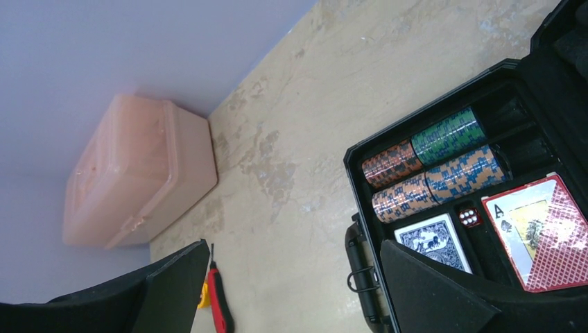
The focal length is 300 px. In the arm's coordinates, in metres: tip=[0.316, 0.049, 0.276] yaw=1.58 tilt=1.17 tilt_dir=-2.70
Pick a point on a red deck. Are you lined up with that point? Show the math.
Red deck: at (548, 229)
Spot straight below the gripper: (456, 245)
Gap right in the picture ≈ 0.078 m
Gap up in the picture ≈ 0.012 m
Picture right, in the arm's axes = (cos(yaw), sin(yaw)) = (cos(1.58), sin(1.58)) = (-0.009, 1.000)
Picture up, in the arm's axes = (-sin(yaw), cos(yaw)) = (-1.000, -0.009)
Move = gap right × picture right + gap up × picture up = 0.078 × (-0.009, 1.000) + 0.012 × (-1.000, -0.009) = (-0.013, 0.078) m
Target = tip + move = (0.316, 0.049) + (-0.013, 0.078) = (0.303, 0.127) m
Distance to move = √((-0.013)² + 0.078²) = 0.079 m
Lined up (within 0.02 m)? 0.079 ≥ 0.02, so no
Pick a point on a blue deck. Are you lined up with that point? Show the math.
Blue deck: at (435, 239)
Spot straight below the gripper: (456, 245)
Gap right in the picture ≈ -0.021 m
Gap up in the picture ≈ 0.007 m
Picture right, in the arm's axes = (cos(yaw), sin(yaw)) = (cos(1.58), sin(1.58)) = (-0.009, 1.000)
Picture up, in the arm's axes = (-sin(yaw), cos(yaw)) = (-1.000, -0.009)
Move = gap right × picture right + gap up × picture up = -0.021 × (-0.009, 1.000) + 0.007 × (-1.000, -0.009) = (-0.007, -0.021) m
Target = tip + move = (0.316, 0.049) + (-0.007, -0.021) = (0.309, 0.028) m
Distance to move = √((-0.007)² + (-0.021)²) = 0.022 m
Lined up (within 0.02 m)? 0.022 ≥ 0.02, so no
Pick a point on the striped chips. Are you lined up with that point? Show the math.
Striped chips: at (449, 177)
Spot straight below the gripper: (456, 245)
Gap right in the picture ≈ 0.009 m, after correcting for the viewing angle (in raw pixels, the point is left of the landing spot)
Gap up in the picture ≈ 0.067 m
Picture right, in the arm's axes = (cos(yaw), sin(yaw)) = (cos(1.58), sin(1.58)) = (-0.009, 1.000)
Picture up, in the arm's axes = (-sin(yaw), cos(yaw)) = (-1.000, -0.009)
Move = gap right × picture right + gap up × picture up = 0.009 × (-0.009, 1.000) + 0.067 × (-1.000, -0.009) = (-0.067, 0.008) m
Target = tip + move = (0.316, 0.049) + (-0.067, 0.008) = (0.249, 0.057) m
Distance to move = √((-0.067)² + 0.008²) = 0.067 m
Lined up (within 0.02 m)? 0.067 ≥ 0.02, so no
